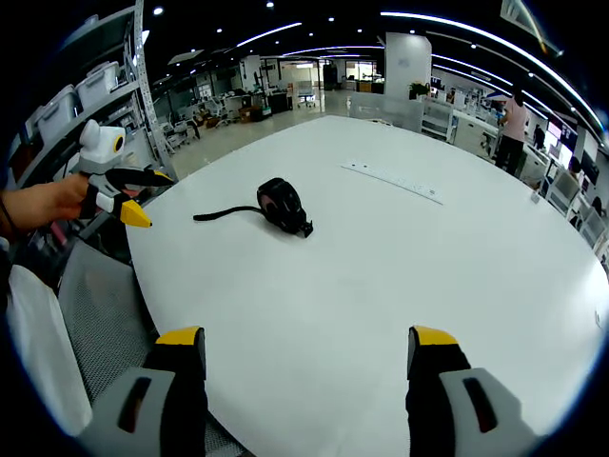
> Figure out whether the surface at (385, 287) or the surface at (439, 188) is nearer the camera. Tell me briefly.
the surface at (385, 287)
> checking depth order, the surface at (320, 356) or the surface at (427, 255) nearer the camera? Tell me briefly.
The surface at (320, 356) is in front.
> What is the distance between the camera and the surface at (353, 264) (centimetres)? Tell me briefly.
Estimated at 30.4 centimeters.
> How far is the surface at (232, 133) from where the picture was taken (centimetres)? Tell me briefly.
About 361.6 centimeters from the camera.
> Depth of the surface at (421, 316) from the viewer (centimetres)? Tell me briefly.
It's roughly 23.1 centimeters from the lens.
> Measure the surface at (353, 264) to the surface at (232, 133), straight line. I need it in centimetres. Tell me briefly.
Estimated: 428.7 centimeters.
